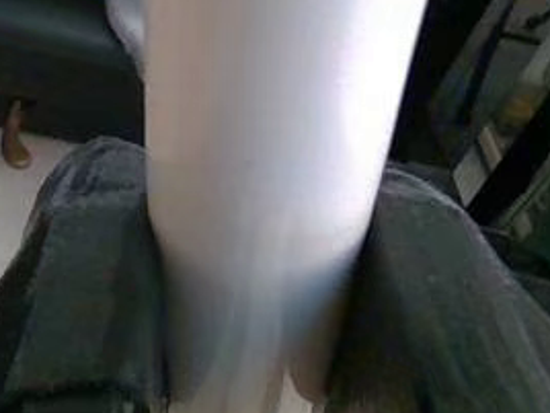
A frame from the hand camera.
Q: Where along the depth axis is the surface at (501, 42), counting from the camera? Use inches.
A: roughly 40.2 in
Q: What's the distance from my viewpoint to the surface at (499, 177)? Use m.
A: roughly 0.993 m
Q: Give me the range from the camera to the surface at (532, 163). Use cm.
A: roughly 95.7 cm
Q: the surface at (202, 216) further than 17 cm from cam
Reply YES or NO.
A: NO
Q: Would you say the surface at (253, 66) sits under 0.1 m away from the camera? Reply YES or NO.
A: YES
